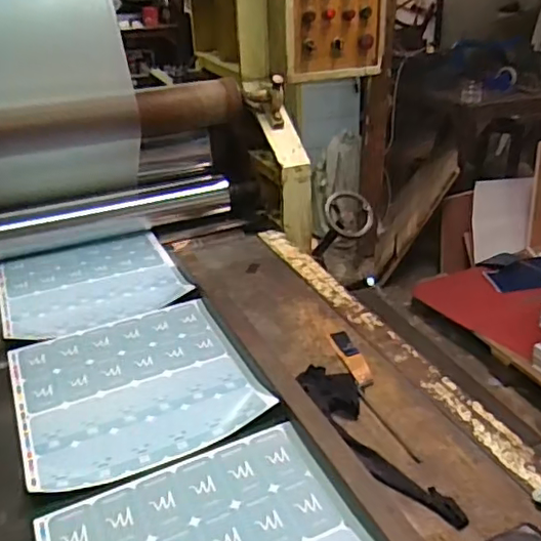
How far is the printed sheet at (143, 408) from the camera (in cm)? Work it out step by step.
Opposite edges: (22, 466), (275, 396)
Actual size ~ 43.1 cm
Apparent size = sqrt((275 - 22)**2 + (466 - 396)**2) = 263 px
Focal length ~ 610 px
Depth = focal length * actual size / apparent size = 610 * 43.1 / 263 = 100.0 cm
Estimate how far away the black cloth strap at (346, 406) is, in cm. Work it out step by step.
Opposite edges: (322, 366), (458, 530)
Actual size ~ 30.7 cm
Apparent size = sqrt((458 - 322)**2 + (530 - 366)**2) = 213 px
Depth = focal length * actual size / apparent size = 610 * 30.7 / 213 = 87.9 cm
